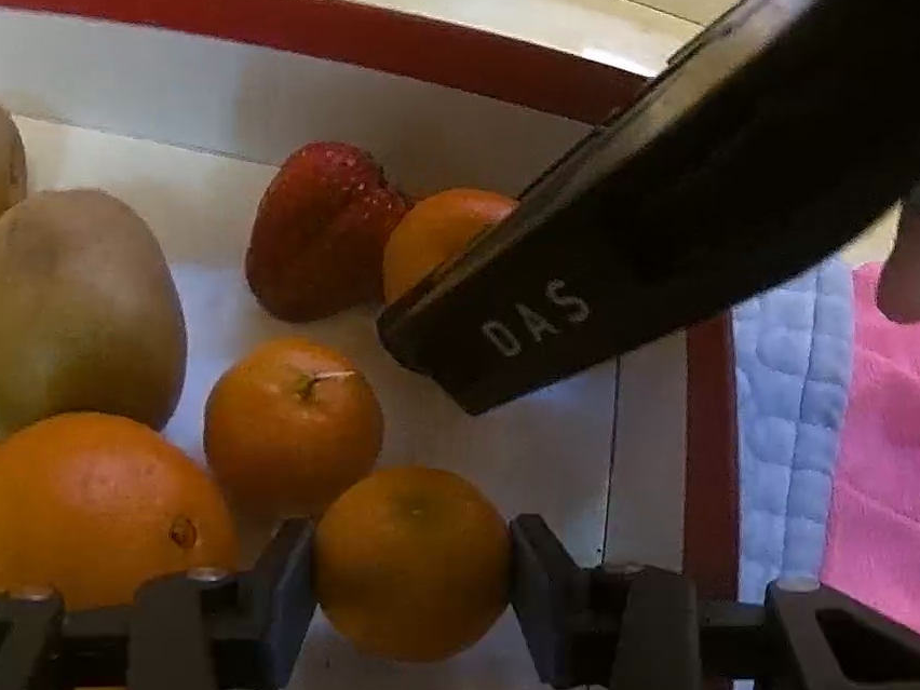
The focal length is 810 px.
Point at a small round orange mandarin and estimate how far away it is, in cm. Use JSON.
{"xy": [409, 558], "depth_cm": 12.0}
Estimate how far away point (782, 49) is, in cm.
6.2
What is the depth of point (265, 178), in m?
0.248
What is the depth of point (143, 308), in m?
0.163
